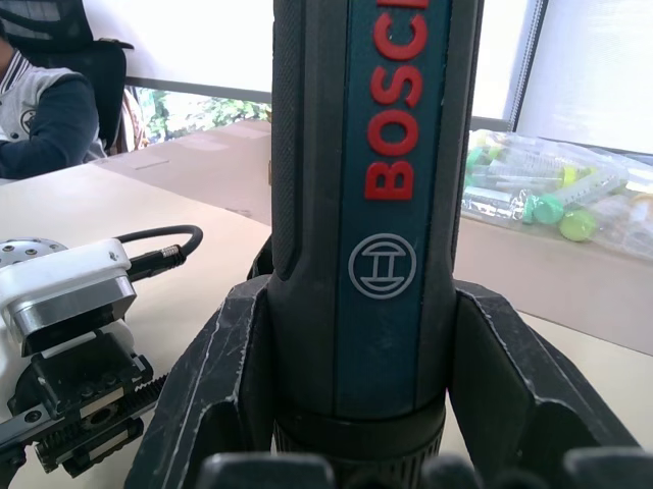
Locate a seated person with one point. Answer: [41, 113]
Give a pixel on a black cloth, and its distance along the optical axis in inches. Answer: I can't tell, because I don't see any black cloth.
